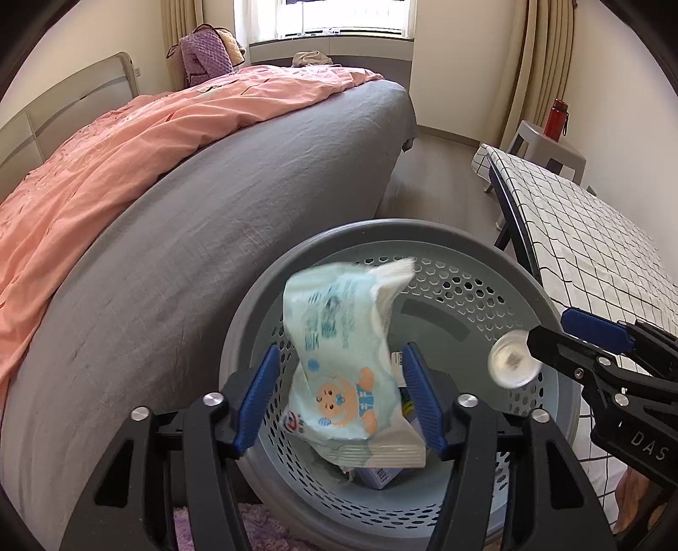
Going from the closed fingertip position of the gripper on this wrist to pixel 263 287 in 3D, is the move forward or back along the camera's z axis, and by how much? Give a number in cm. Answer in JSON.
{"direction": "forward", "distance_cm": 5.2}

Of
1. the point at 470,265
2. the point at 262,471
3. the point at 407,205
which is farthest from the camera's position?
the point at 407,205

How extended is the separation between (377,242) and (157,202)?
239mm

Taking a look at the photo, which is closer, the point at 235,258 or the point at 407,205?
the point at 235,258

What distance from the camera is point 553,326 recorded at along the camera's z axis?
0.162 m

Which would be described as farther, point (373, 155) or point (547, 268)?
point (373, 155)

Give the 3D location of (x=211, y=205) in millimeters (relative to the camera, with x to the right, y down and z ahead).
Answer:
(-128, -84, 229)

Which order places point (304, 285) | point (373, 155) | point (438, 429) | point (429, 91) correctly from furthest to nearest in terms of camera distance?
point (429, 91) > point (373, 155) > point (304, 285) > point (438, 429)

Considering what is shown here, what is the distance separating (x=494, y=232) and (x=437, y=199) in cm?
32.2

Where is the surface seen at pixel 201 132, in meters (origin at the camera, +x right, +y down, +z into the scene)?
(-0.200, -0.227, 0.287)

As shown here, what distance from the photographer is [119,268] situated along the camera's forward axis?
17.3cm

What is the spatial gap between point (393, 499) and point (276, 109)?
1.921ft

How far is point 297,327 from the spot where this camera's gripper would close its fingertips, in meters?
0.027

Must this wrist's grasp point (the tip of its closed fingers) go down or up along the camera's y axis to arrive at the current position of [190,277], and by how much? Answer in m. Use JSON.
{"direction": "up", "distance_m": 0.044}

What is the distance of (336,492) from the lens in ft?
0.576

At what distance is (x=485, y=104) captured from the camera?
1.283 metres

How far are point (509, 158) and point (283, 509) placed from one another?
63.1cm

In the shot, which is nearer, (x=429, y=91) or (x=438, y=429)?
(x=438, y=429)

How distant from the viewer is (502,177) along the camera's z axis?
1.129ft

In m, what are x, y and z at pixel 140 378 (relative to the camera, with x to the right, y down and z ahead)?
(-0.141, 0.064, 0.137)

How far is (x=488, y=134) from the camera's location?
1.384 meters

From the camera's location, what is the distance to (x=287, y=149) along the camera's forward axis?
31.0 centimetres

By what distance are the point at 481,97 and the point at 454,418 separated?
81.29 inches

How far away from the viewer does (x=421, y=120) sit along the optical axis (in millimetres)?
1602

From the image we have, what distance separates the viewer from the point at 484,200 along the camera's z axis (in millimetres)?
1199

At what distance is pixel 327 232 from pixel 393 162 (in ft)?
2.342

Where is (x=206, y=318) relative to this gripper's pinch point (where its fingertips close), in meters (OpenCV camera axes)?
(-0.102, -0.012, 0.050)
